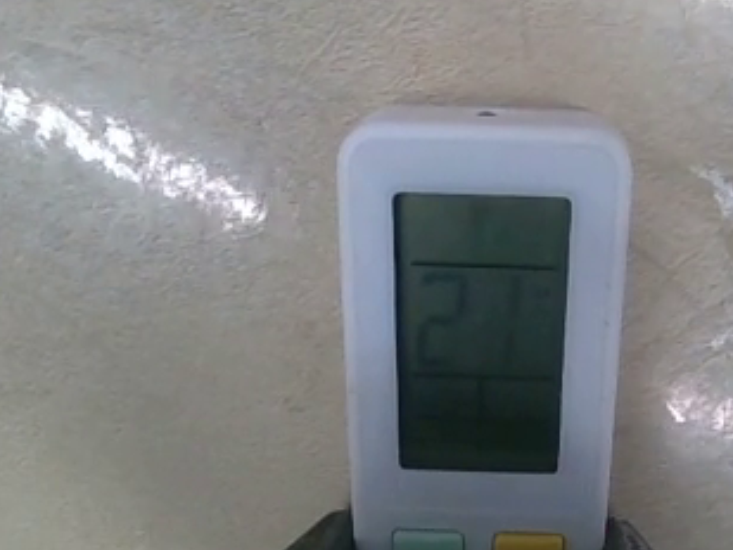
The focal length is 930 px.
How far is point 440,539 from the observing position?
126mm

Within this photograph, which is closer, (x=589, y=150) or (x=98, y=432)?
(x=589, y=150)

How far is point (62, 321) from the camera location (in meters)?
0.146

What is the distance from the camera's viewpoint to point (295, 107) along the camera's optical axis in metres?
0.132

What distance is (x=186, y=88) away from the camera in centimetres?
13.3

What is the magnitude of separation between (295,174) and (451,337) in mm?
34

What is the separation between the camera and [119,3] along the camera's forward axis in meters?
0.132

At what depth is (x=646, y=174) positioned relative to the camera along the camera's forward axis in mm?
126

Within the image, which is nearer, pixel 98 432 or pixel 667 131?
pixel 667 131

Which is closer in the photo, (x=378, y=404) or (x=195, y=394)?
(x=378, y=404)

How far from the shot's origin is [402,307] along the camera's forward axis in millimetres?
118

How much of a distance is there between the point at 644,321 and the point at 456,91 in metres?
0.042

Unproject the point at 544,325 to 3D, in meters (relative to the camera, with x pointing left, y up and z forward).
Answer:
(-0.022, -0.006, 0.116)

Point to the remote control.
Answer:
(482, 359)

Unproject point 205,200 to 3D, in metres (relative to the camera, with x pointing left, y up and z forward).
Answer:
(0.022, 0.010, 0.137)

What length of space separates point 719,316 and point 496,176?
0.044 meters

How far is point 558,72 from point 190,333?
65 mm

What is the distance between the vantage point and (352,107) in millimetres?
131
